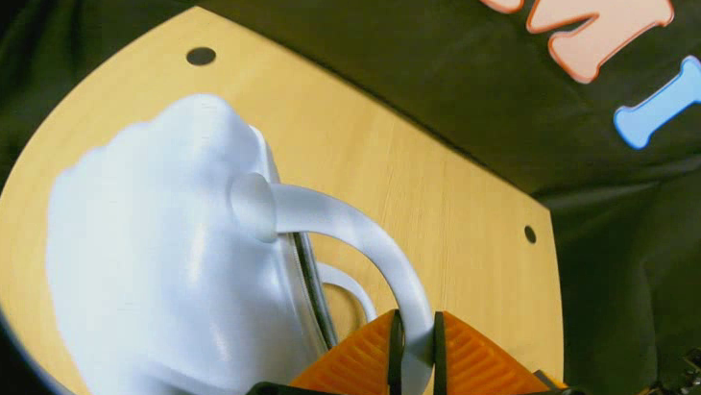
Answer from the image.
the spot at (544, 270) observed depth (cm)	66
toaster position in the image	not found
wooden worktop pixel	(396, 165)
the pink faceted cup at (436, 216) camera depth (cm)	not in view
the spot at (385, 78) observed depth (cm)	54
